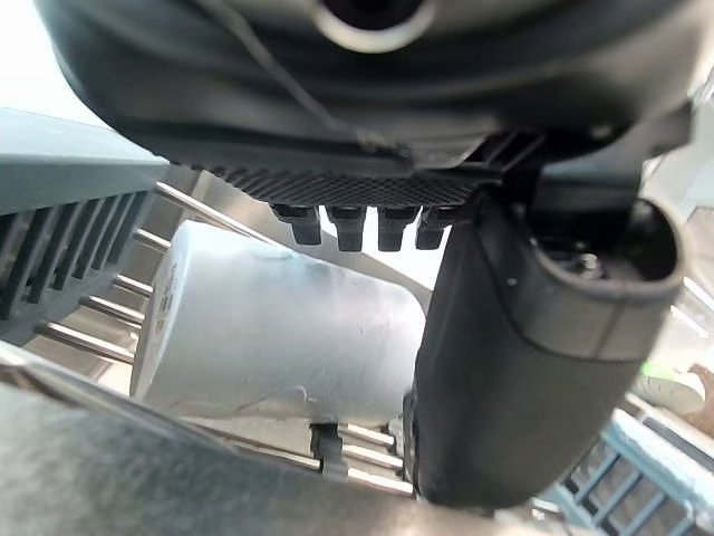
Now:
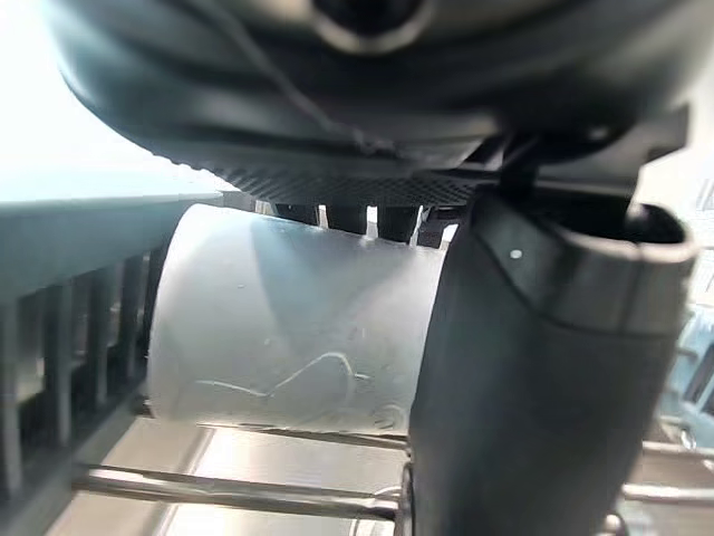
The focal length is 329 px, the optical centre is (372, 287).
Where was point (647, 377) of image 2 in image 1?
moved
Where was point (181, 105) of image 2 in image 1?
on the gripper
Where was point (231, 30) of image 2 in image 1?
on the gripper
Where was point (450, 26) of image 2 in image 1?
on the gripper
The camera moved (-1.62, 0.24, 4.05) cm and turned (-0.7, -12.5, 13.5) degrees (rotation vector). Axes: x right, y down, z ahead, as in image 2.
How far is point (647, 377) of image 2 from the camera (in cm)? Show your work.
In image 1: it moved, so can't triangulate
Estimated depth ≈ 4.5 cm
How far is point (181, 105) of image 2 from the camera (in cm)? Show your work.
In image 1: it moves with the camera, so can't triangulate
Estimated depth ≈ 4.4 cm
